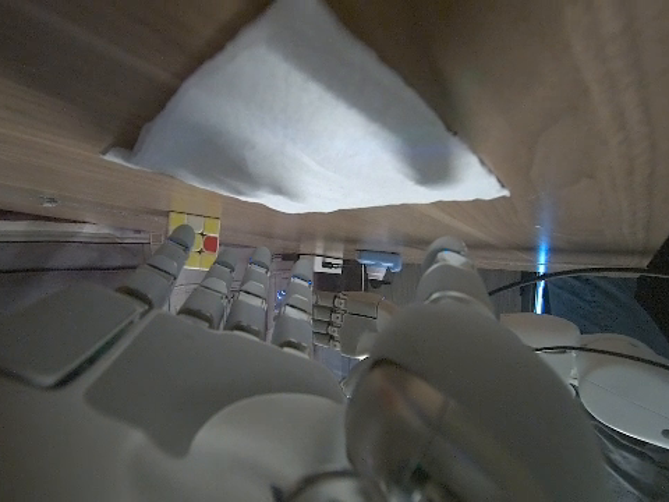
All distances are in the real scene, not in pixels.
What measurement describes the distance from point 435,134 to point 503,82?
0.095 ft

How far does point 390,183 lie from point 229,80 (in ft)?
0.333

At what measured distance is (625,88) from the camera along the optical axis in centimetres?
8.1

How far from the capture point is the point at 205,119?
0.344 ft

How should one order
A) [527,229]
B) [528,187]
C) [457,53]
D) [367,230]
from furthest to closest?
1. [367,230]
2. [527,229]
3. [528,187]
4. [457,53]

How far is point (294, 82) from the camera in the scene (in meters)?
0.083

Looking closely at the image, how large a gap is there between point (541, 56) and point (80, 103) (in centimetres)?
13.3

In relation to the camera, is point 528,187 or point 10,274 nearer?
point 528,187

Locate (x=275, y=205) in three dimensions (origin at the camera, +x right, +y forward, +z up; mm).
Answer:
(-49, 245, 33)

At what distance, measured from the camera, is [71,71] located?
0.266 feet

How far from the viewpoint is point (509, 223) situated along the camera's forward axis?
0.249 meters

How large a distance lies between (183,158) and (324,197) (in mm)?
92

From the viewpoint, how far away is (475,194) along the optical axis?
0.172 metres

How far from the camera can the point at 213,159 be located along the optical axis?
145 mm

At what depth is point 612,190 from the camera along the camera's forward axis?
0.510 ft

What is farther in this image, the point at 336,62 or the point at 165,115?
the point at 165,115

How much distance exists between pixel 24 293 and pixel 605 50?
73.8 centimetres

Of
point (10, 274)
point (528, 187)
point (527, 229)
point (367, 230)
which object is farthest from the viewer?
point (10, 274)

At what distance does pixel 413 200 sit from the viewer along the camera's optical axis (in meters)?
0.198

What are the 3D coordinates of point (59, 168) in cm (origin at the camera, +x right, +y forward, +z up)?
(-17.9, 18.2, 5.0)

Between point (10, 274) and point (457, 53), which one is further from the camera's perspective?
point (10, 274)

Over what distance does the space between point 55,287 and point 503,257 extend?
2.559 feet

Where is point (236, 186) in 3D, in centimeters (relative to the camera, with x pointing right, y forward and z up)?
(-6.3, 19.2, 3.8)
